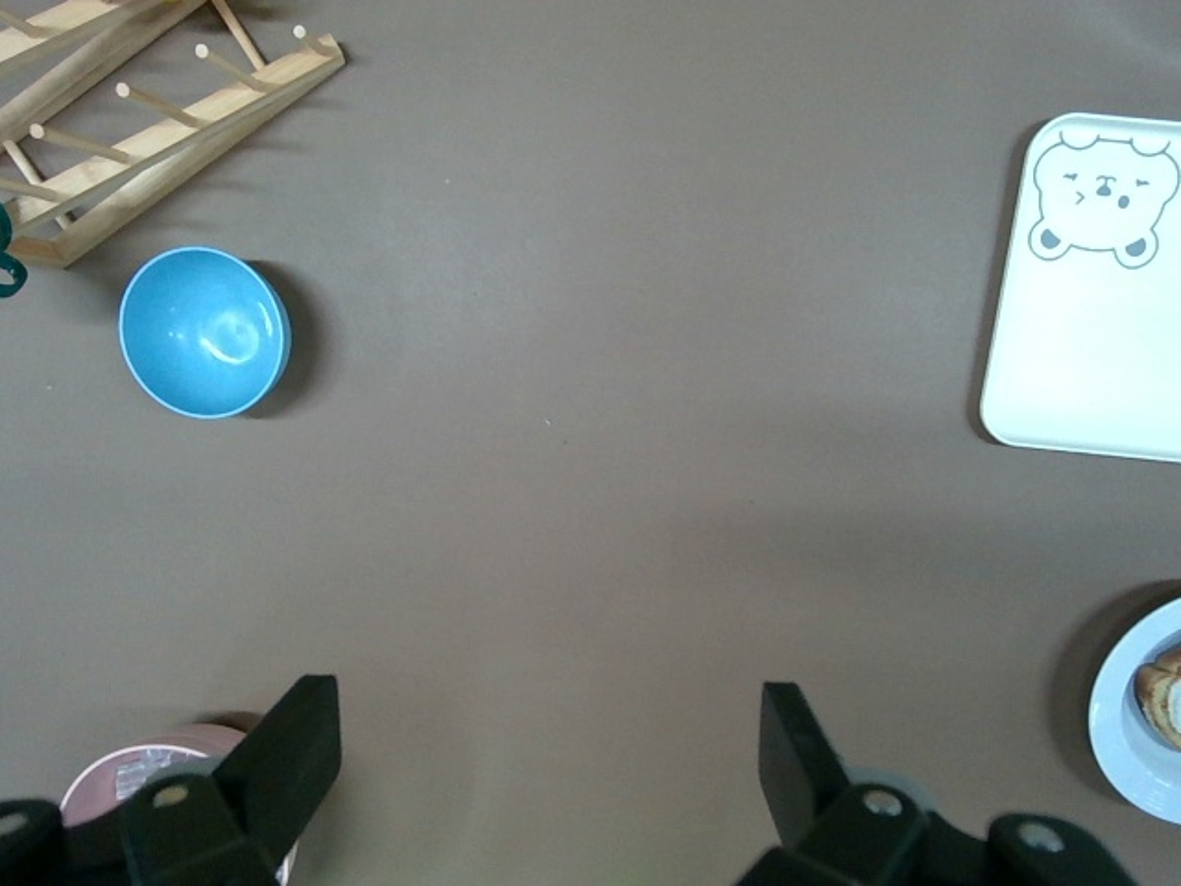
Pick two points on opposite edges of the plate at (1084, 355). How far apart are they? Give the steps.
Physical size ≈ 27.0 cm
Edges: (1078, 451), (1108, 116)
Size in pixels = √((1108 - 1078)² + (451 - 116)²) = 336 px
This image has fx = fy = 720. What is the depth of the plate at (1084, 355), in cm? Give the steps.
Depth = focal length · physical size / size in pixels = 720 · 27.0 / 336 = 57.9 cm
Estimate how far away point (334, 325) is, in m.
0.615
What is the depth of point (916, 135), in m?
0.578
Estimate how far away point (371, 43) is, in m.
0.580
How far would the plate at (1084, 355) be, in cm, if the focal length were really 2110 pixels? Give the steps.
Depth = focal length · physical size / size in pixels = 2110 · 27.0 / 336 = 169.6 cm
